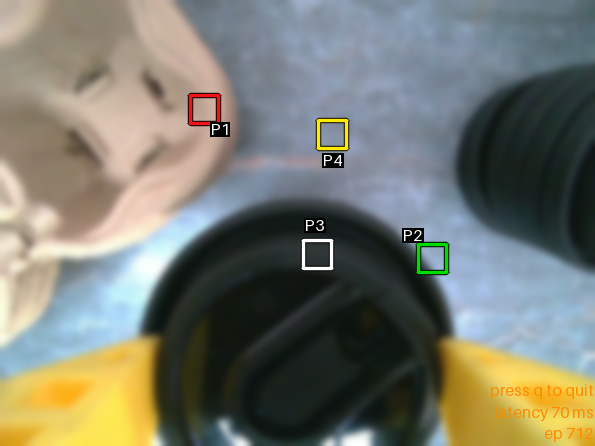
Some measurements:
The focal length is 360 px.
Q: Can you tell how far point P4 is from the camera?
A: Roughly 0.200 meters.
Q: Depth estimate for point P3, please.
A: Roughly 0.082 meters.
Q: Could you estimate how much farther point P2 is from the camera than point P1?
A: Roughly 0.073 meters.
